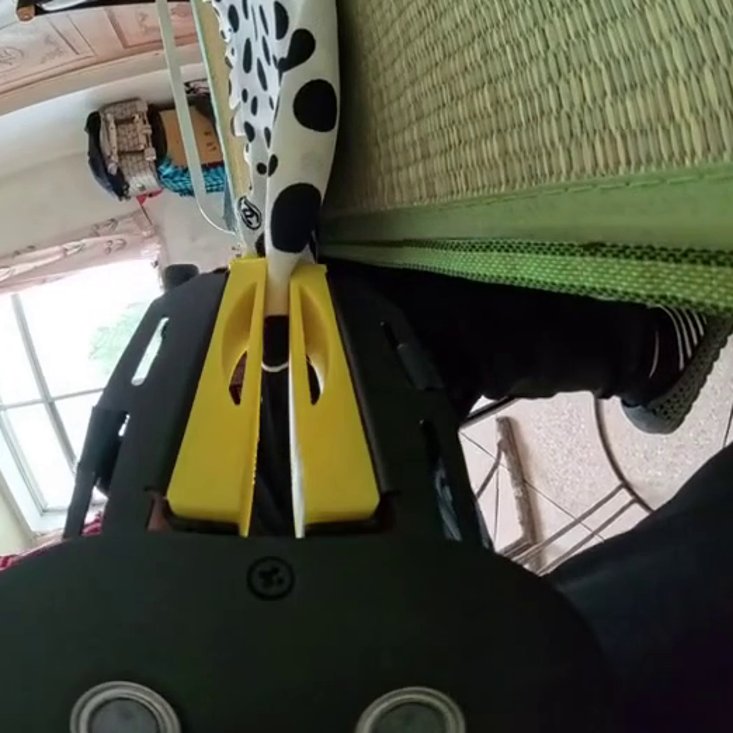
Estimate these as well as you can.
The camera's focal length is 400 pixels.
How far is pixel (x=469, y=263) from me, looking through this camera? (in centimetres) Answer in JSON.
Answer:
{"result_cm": 14.8}
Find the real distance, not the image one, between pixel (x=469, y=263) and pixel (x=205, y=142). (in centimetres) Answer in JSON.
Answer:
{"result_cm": 253.4}
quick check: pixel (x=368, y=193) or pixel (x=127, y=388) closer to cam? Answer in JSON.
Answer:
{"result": "pixel (x=127, y=388)"}
